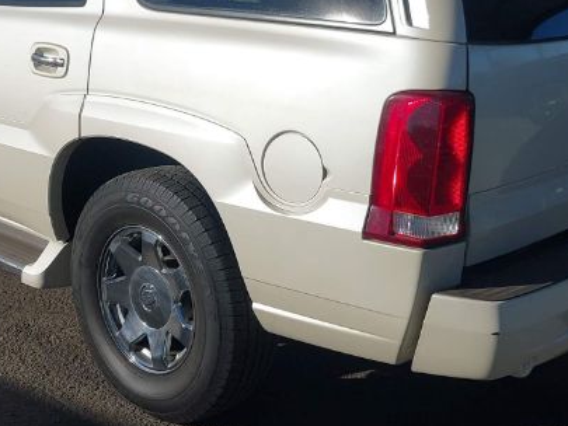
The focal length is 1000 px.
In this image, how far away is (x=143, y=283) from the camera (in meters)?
3.50

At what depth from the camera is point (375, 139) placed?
2.74 metres

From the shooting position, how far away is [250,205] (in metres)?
3.01

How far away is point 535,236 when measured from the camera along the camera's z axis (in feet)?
10.3

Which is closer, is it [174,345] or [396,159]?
[396,159]

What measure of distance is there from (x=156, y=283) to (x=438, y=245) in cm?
109

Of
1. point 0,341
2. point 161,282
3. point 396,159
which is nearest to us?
point 396,159

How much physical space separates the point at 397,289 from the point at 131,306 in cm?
117

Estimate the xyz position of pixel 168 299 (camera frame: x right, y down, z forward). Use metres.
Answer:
(-0.40, 0.30, 3.43)

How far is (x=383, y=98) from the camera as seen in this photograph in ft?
8.94

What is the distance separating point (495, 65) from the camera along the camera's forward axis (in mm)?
2816

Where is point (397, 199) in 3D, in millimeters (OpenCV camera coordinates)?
(307, -38, 2755)

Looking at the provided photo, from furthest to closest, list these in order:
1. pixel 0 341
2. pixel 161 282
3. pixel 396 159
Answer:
pixel 0 341
pixel 161 282
pixel 396 159

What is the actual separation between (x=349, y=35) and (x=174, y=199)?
0.79 metres

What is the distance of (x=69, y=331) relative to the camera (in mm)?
4289

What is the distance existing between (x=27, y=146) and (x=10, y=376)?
897 mm

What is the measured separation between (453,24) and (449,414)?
1606 mm

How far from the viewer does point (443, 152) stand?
2747 mm

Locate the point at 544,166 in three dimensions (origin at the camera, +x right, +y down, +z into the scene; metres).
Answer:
(0.78, -0.14, 3.06)

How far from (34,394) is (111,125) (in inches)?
43.1

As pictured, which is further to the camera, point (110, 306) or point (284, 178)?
point (110, 306)

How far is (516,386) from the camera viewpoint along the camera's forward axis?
4.00m

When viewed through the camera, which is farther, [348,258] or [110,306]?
[110,306]
